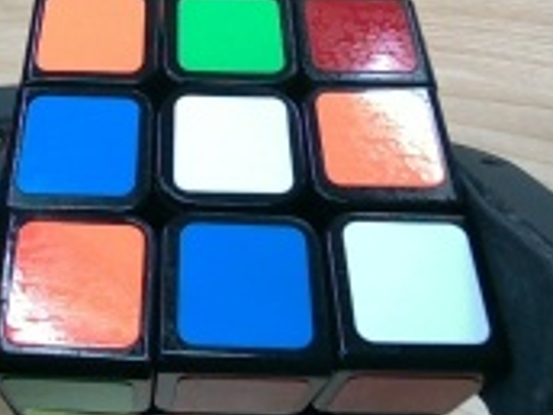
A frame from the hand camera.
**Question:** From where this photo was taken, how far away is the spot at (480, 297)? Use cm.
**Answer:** 8.4cm

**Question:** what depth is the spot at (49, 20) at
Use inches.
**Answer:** 3.7in

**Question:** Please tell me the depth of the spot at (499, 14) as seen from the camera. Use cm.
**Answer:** 25.7cm

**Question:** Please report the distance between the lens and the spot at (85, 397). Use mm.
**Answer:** 78mm

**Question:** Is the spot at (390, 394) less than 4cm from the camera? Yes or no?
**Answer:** no

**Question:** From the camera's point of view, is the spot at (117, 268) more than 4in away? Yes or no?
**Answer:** no

